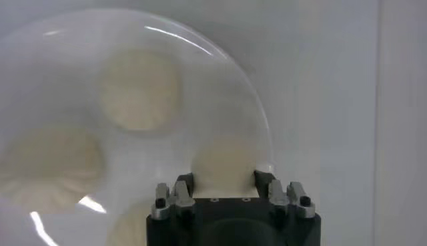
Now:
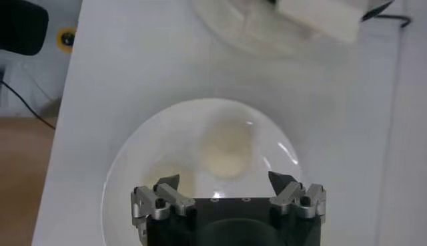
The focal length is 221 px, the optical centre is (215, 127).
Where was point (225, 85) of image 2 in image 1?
out of view
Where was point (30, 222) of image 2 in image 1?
out of view
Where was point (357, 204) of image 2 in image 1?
[350, 143]
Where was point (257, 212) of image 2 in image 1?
on the gripper
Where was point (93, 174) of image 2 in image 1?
out of view
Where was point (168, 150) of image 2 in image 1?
[40, 102]
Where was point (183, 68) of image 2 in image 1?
out of view
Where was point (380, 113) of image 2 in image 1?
[370, 13]
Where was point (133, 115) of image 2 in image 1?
out of view
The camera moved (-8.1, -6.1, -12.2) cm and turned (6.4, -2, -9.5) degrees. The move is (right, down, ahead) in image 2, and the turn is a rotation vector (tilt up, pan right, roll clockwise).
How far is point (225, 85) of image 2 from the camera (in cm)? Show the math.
In image 1: out of view, so can't triangulate
Depth by eye ≈ 36.5 cm
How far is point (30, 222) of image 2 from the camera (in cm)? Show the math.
In image 1: out of view, so can't triangulate
Depth by eye ≈ 94.9 cm
